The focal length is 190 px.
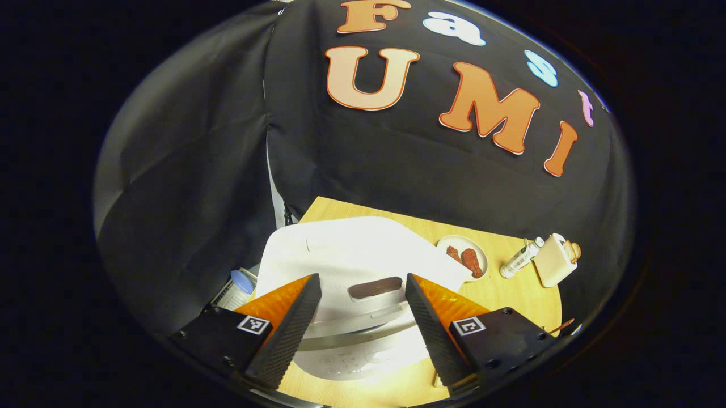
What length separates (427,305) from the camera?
0.094 meters

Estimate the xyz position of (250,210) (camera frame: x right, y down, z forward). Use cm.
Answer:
(-53.8, 2.5, 73.9)

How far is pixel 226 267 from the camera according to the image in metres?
0.629

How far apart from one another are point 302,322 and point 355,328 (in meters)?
0.066

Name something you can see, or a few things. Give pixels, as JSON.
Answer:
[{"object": "white rice cooker", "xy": [351, 249]}, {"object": "dark button", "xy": [374, 288]}]

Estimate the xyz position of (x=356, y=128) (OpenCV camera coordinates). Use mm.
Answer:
(-25, -280, 528)

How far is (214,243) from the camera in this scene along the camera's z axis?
20.82 inches

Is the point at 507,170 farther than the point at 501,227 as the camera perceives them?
No

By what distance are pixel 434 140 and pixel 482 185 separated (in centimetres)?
26.8

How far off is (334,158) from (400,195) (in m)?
0.285

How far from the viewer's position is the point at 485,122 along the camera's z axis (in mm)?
418

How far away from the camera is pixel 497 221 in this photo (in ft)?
2.137

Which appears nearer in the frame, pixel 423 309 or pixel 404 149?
pixel 423 309

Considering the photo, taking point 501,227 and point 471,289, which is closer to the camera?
point 471,289

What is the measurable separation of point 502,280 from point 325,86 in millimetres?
916

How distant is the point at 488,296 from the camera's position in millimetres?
364

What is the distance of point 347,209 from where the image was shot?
643 millimetres

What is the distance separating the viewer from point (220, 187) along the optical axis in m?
0.506
